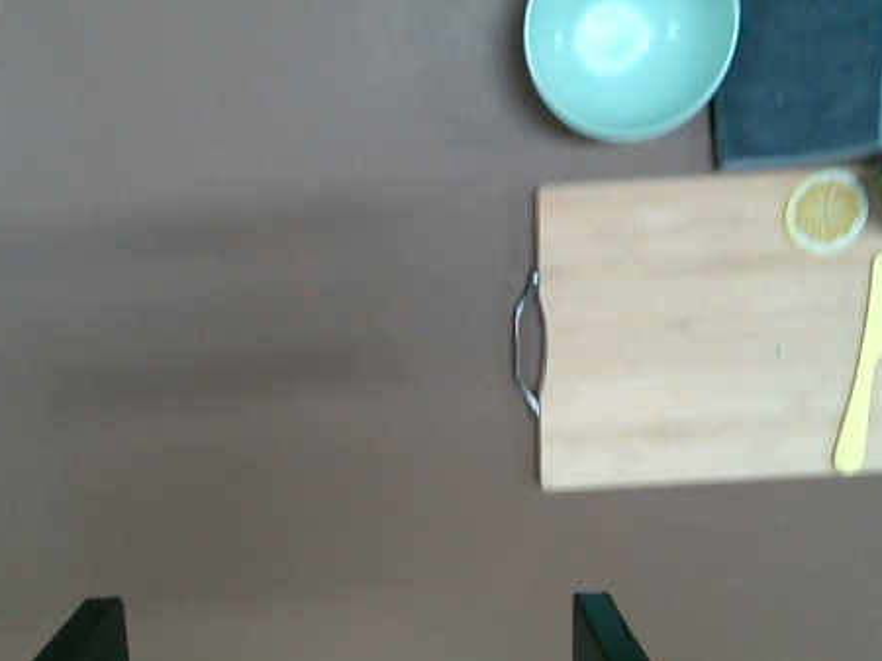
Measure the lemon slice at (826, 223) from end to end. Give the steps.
Actual size: about 6.0 cm
Endpoints: (826, 169), (826, 254)
Size in pixels = 254 - 169 = 85 px
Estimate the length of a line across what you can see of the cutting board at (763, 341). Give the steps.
Actual size: about 24.0 cm
Endpoints: (755, 172), (770, 478)
Size in pixels = sqrt((770 - 755)^2 + (478 - 172)^2) = 306 px
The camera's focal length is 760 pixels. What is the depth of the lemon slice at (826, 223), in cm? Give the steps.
Depth = focal length * actual size / size in pixels = 760 * 6.0 / 85 = 53.6 cm
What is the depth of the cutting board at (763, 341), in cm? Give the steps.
Depth = focal length * actual size / size in pixels = 760 * 24.0 / 306 = 59.6 cm
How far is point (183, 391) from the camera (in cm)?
58.9
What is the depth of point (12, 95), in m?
0.527
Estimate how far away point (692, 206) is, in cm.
53.9
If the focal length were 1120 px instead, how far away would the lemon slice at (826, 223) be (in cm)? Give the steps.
Depth = focal length * actual size / size in pixels = 1120 * 6.0 / 85 = 79.1 cm
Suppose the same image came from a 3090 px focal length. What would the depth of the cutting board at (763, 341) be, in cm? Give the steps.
Depth = focal length * actual size / size in pixels = 3090 * 24.0 / 306 = 242.4 cm
